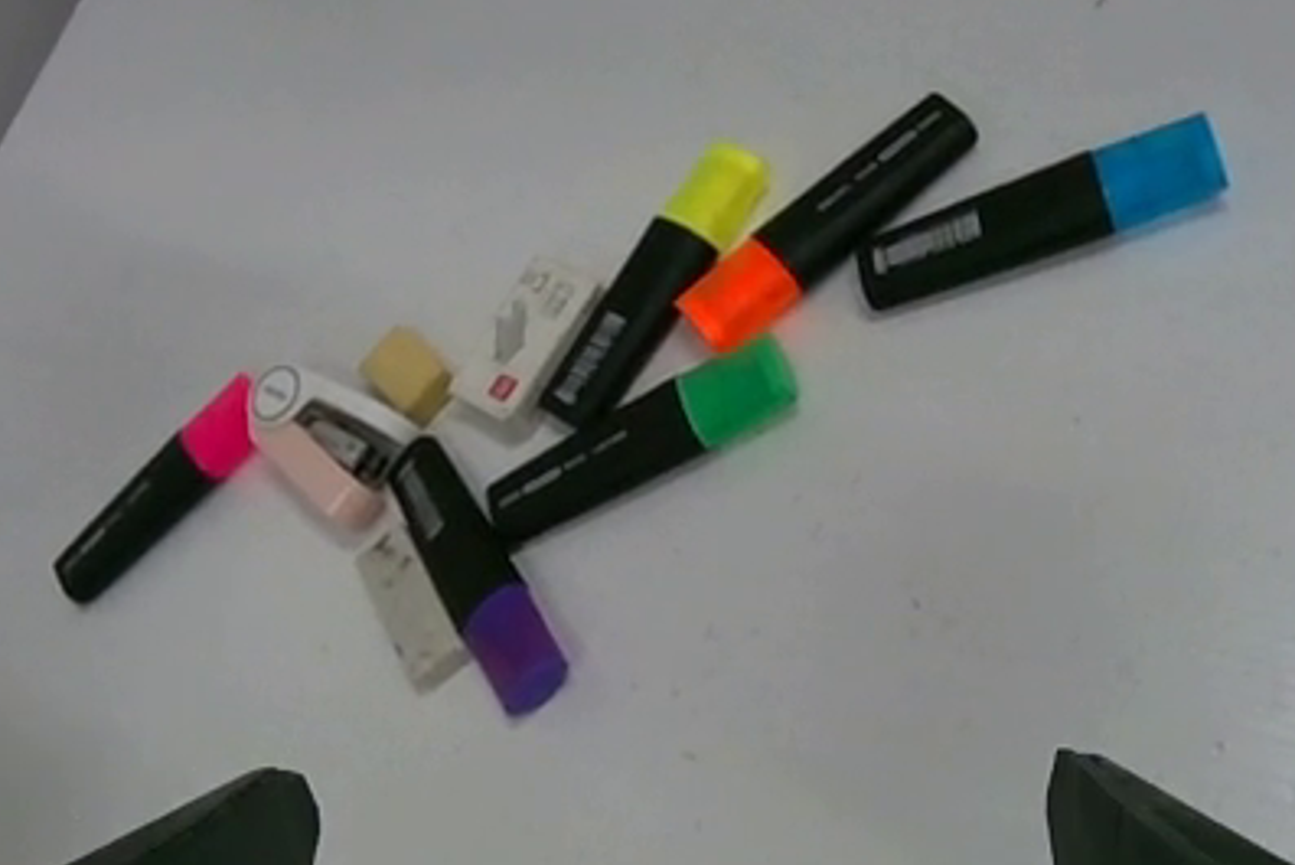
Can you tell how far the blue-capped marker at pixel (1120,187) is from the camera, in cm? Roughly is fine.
36
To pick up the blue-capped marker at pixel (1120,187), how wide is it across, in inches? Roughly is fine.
1
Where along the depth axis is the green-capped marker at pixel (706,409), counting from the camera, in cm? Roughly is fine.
39
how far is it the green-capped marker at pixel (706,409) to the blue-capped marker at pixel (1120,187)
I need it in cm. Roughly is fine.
13
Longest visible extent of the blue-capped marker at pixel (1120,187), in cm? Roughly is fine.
10
